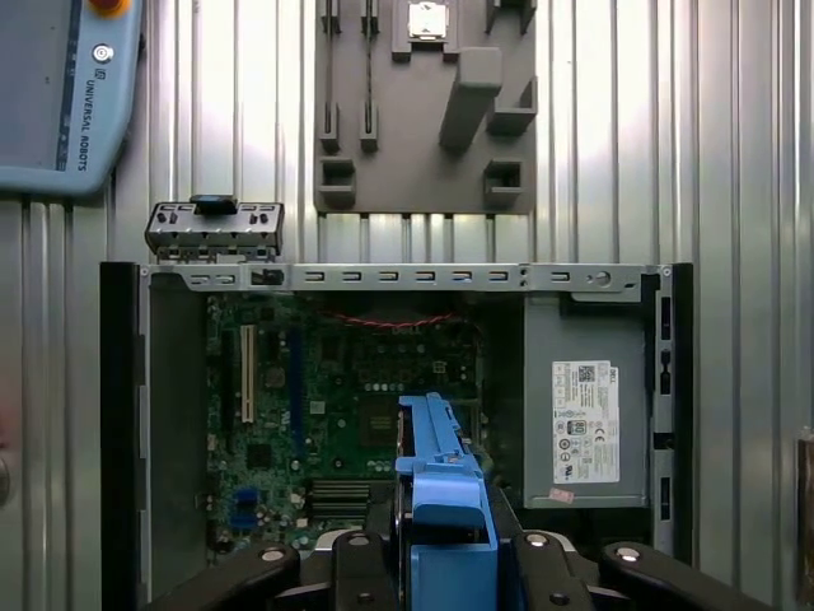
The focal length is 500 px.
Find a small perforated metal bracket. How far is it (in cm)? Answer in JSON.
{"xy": [215, 228], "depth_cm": 33.8}
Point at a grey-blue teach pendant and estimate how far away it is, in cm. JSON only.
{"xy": [56, 102], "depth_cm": 43.6}
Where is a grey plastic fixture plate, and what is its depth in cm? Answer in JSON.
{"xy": [426, 127], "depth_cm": 46.8}
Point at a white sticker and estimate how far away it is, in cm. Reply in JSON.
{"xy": [584, 425], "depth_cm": 31.9}
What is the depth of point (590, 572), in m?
0.106
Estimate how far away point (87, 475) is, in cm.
46.6
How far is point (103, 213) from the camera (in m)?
0.466
